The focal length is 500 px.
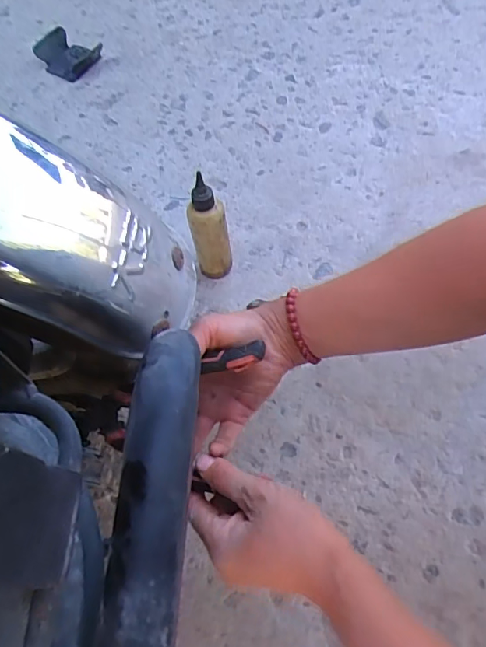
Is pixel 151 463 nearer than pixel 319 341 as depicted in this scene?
Yes

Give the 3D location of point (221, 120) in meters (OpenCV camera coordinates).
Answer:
(-0.030, -0.282, 0.687)

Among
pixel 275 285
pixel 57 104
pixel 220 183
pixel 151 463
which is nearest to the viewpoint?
pixel 151 463

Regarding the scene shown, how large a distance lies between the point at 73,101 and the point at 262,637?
2.313 feet

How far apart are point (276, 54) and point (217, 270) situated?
400mm

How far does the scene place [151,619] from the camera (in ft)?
0.57

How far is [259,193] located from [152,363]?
0.45 meters

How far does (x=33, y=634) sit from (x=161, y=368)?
11.3cm

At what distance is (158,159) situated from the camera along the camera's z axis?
2.175 ft

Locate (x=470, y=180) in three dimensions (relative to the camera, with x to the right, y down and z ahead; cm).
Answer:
(28.1, -17.8, 61.4)

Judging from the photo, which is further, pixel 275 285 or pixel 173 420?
pixel 275 285

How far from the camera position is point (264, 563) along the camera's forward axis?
316mm

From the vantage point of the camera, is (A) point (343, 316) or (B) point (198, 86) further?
(B) point (198, 86)

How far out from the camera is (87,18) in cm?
78.3

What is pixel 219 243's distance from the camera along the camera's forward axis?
52.1 cm

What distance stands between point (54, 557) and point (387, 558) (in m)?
0.39

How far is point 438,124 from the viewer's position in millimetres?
663

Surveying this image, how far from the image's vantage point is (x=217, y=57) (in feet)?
2.42

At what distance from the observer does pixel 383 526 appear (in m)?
0.45

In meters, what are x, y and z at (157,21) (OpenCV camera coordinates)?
(-0.133, -0.472, 0.773)

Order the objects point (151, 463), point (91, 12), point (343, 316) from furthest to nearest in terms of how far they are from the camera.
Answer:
point (91, 12) > point (343, 316) > point (151, 463)

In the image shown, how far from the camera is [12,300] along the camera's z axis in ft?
0.81

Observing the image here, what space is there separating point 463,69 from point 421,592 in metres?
0.67
